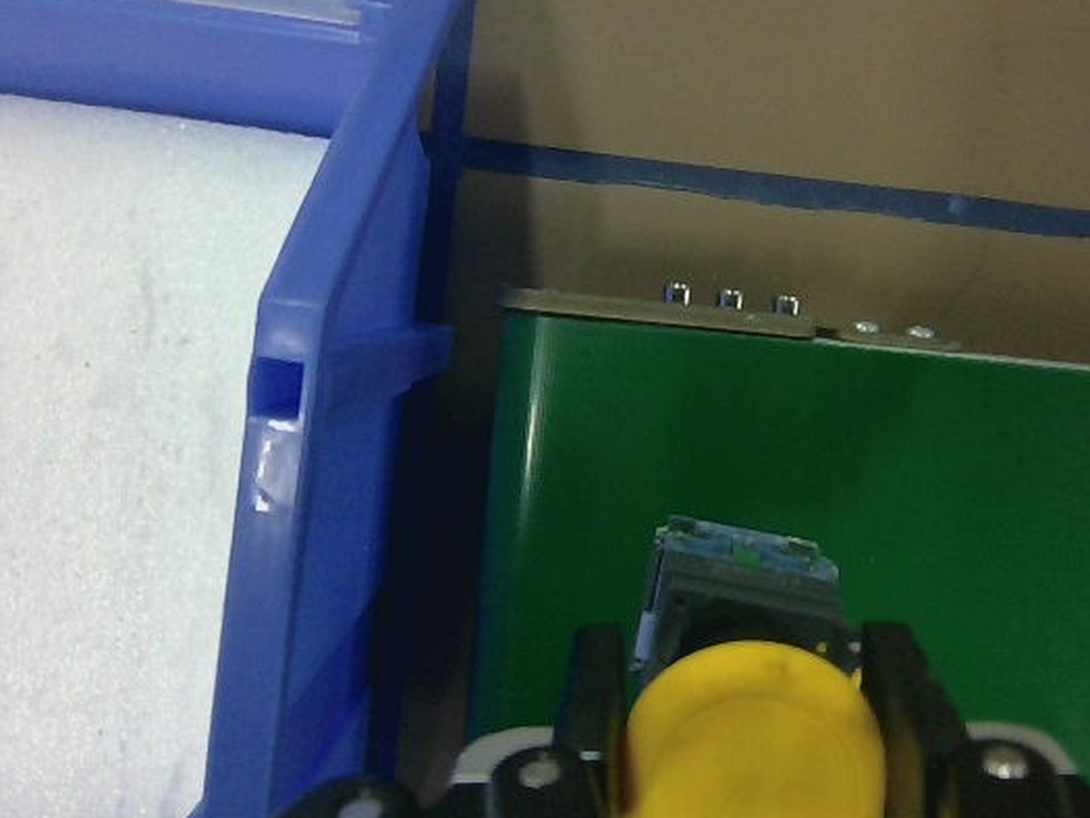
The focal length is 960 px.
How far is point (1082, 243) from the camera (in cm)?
31.8
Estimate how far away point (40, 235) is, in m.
0.273
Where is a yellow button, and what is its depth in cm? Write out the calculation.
Position in the image: (754, 735)
Edges: (628, 738), (881, 738)
Size in pixels = 881 - 628 = 253 px
Actual size ≈ 3.6 cm
Depth = focal length × actual size / size in pixels = 960 × 3.6 / 253 = 13.7 cm
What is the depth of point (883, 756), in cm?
13.9
